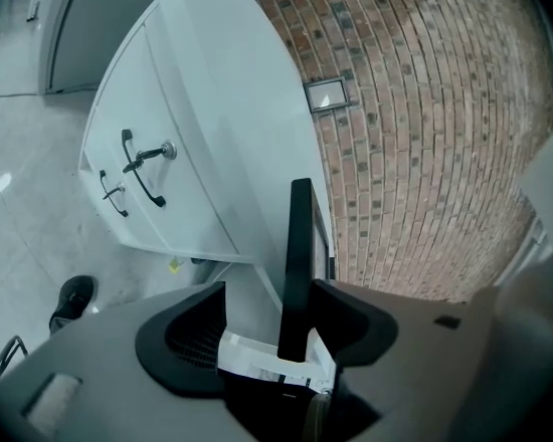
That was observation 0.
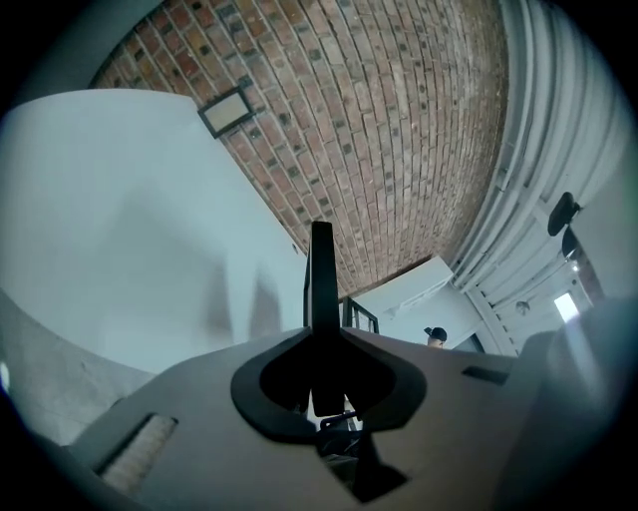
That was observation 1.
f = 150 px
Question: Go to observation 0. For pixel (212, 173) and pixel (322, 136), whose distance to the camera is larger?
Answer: Pixel (322, 136).

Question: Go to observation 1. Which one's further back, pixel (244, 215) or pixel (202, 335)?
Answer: Probably pixel (244, 215).

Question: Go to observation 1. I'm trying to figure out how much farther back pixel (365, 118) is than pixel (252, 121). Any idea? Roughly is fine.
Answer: That's about 8 cm.

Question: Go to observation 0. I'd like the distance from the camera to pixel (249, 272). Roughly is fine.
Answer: 84 cm from the camera.

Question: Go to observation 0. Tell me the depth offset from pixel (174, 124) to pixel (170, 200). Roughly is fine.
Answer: Pixel (170, 200) is 7 cm farther back.

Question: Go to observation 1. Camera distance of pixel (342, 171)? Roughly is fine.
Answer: Roughly 62 cm from the viewpoint.

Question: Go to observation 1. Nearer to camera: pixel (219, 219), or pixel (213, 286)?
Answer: Pixel (213, 286), it seems.

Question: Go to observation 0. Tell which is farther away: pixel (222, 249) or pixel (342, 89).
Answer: It would be pixel (342, 89).

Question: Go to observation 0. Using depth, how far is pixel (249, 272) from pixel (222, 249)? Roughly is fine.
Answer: About 70 cm.

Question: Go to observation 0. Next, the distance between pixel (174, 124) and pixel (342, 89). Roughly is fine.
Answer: About 59 cm, straight-line.

